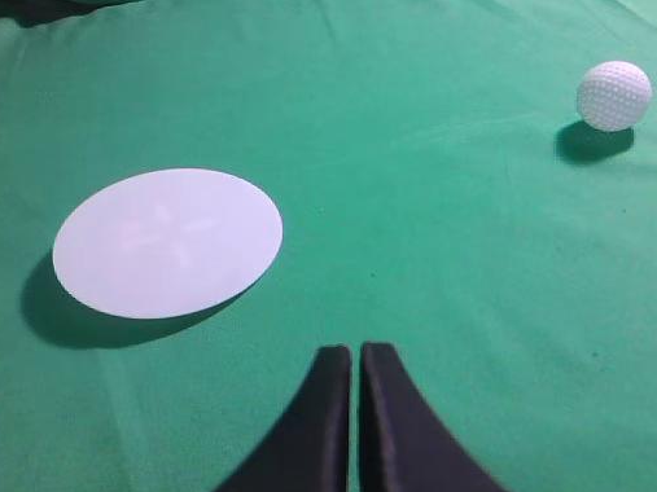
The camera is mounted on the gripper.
How far does the camera sit from the spot at (214, 139)?

approximately 17.0 inches

Locate the table and estimate the distance from the camera (inches). Not visible? Then just say "missing".

(450, 273), 12.1 inches

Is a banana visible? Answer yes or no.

no

please estimate depth for the spot at (535, 447)

approximately 9.3 inches

How far off is the plate at (167, 244) from whoever took this picture? Not visible? Then just say "missing".

approximately 13.5 inches

Give a pixel on the ball, and its distance along the optical axis in inches. Not visible? Then just say "missing".

(614, 95), 13.9 inches

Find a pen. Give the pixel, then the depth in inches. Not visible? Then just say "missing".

missing

